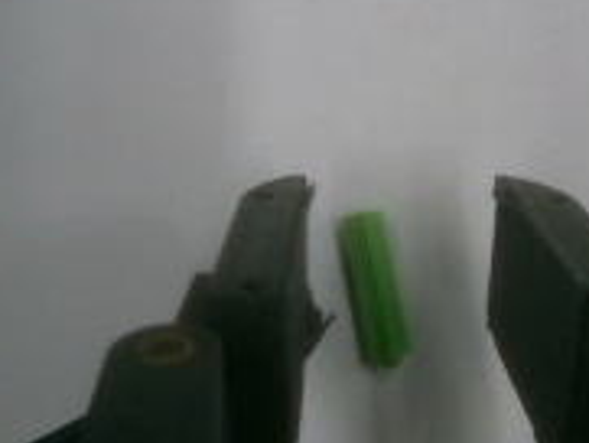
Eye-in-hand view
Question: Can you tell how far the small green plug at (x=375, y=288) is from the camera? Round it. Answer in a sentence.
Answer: From the lens, the small green plug at (x=375, y=288) is about 12 cm away.

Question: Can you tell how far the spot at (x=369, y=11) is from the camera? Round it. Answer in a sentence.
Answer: From the lens, the spot at (x=369, y=11) is about 12 cm away.

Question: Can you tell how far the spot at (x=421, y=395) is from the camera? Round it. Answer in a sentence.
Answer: From the lens, the spot at (x=421, y=395) is about 12 cm away.

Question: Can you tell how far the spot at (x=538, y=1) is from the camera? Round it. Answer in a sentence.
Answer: From the lens, the spot at (x=538, y=1) is about 12 cm away.

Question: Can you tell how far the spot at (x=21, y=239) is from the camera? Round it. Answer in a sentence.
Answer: From the lens, the spot at (x=21, y=239) is about 12 cm away.

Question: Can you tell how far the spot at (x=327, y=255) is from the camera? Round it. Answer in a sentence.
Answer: From the lens, the spot at (x=327, y=255) is about 12 cm away.

